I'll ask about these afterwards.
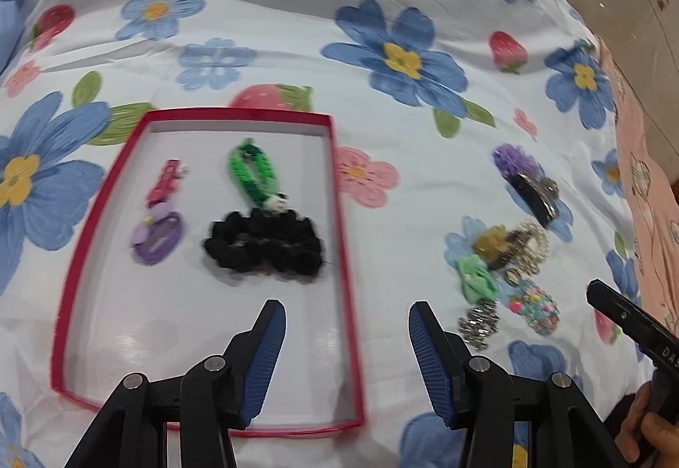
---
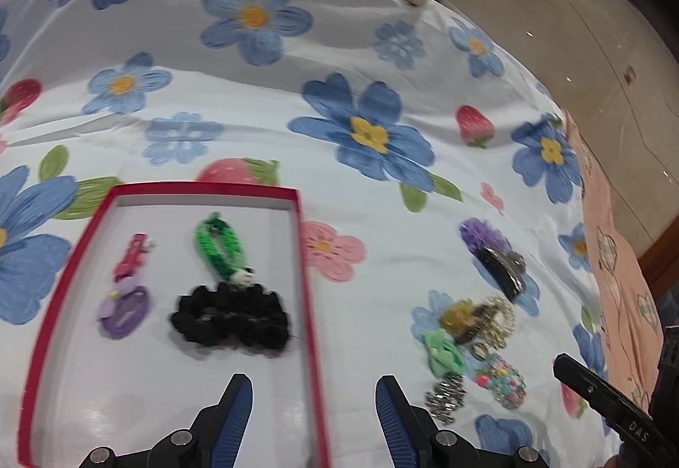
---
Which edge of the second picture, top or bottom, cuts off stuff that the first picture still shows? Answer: Bottom.
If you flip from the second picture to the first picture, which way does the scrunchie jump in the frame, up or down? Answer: Up.
